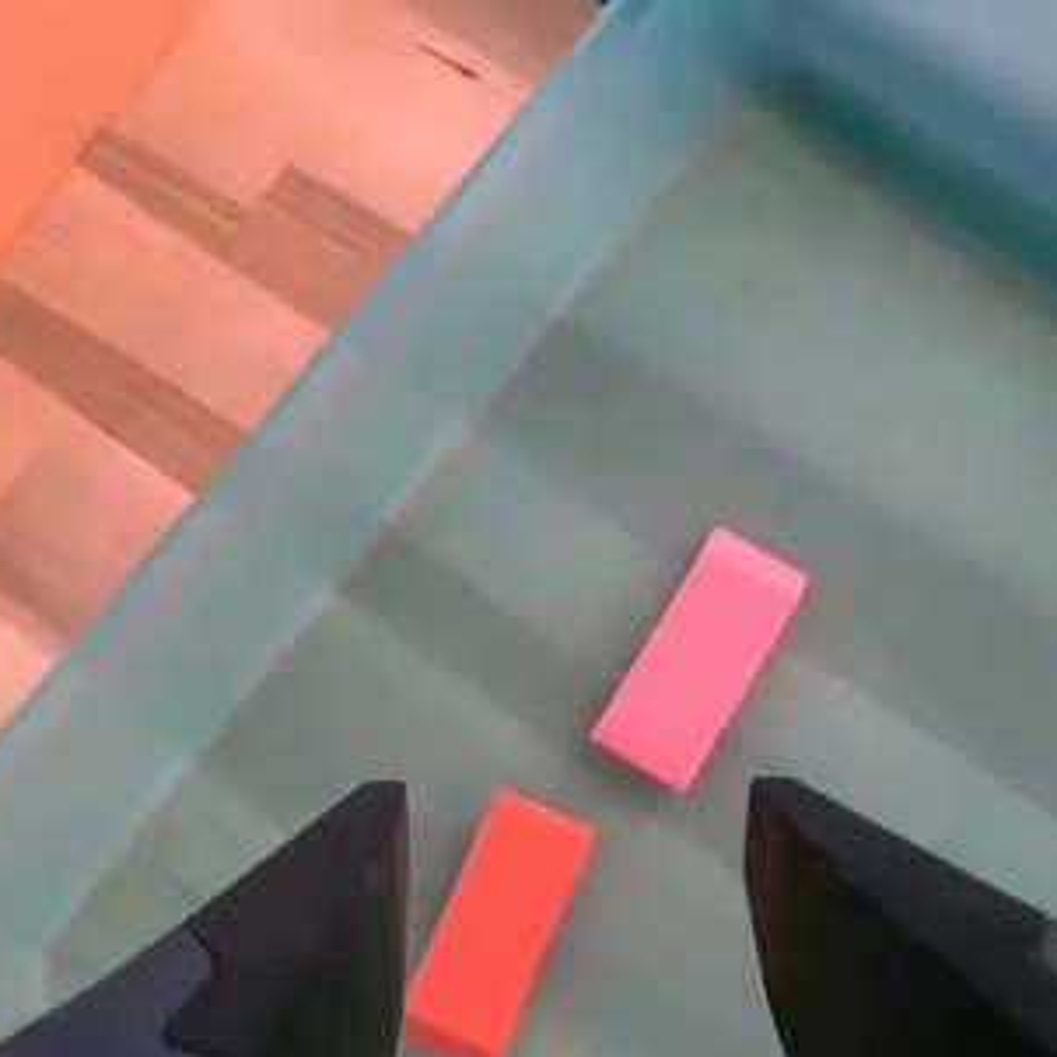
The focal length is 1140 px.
Select right or left: where is the red-orange eraser @ (498, 925) relative to the pink eraser @ (701, 656) in the photo?
a. right b. left
Answer: b.
Is the pink eraser @ (701, 656) narrower than 3.4 centimeters or not?
a. Yes b. No
Answer: a.
In the image, does the red-orange eraser @ (498, 925) appear up or down from the pink eraser @ (701, 656)?
a. up b. down
Answer: b.
